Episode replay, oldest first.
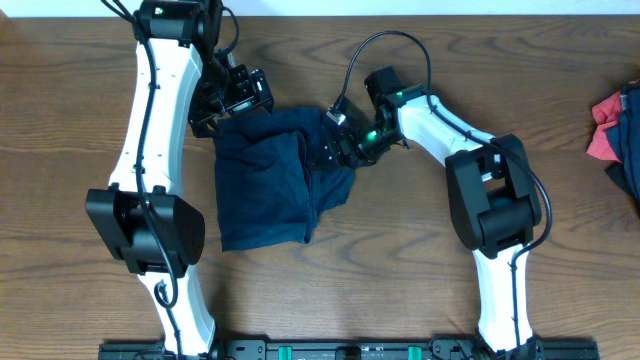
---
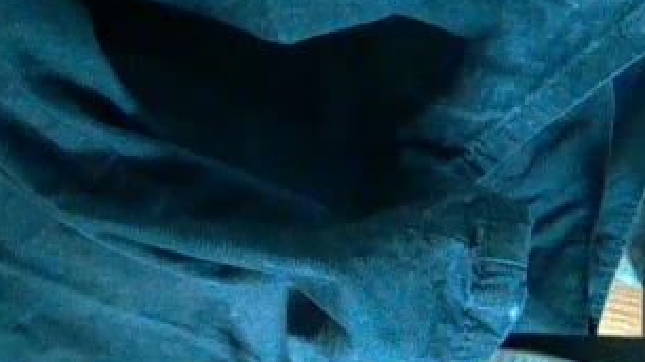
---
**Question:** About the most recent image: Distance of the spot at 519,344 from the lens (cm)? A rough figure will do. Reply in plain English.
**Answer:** It's 22 centimeters away.

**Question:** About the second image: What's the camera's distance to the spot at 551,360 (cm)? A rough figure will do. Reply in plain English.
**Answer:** I'd say 21 centimeters.

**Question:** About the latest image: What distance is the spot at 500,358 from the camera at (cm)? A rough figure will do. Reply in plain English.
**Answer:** 22 centimeters or so.

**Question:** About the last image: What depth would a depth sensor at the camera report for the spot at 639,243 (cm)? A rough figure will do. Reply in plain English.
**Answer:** Close to 29 centimeters.

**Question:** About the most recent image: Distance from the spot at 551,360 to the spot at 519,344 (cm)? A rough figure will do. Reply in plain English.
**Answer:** Approximately 1 centimeter.

